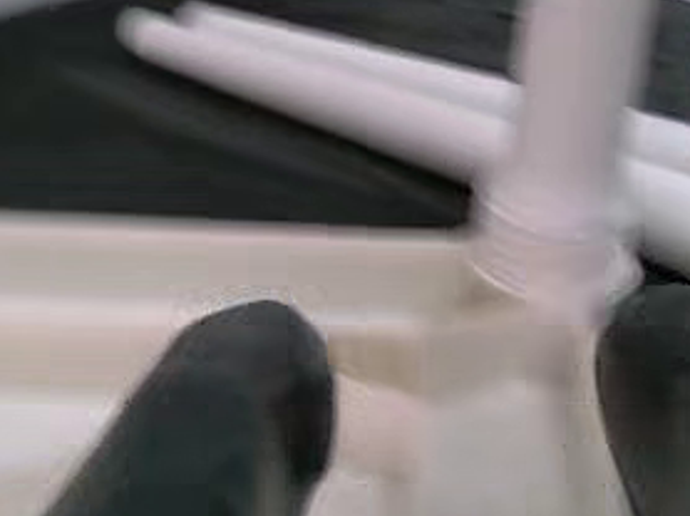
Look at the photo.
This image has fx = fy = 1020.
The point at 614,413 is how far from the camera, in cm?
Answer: Around 9.8 centimetres.
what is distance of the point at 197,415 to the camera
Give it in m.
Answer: Roughly 0.072 metres.
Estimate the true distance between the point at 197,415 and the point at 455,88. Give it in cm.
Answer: It comes to 40.0 centimetres.
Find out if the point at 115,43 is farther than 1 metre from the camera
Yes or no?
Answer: No.
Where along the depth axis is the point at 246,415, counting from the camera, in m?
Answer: Its depth is about 0.073 metres.
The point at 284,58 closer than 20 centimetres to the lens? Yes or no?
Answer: No.
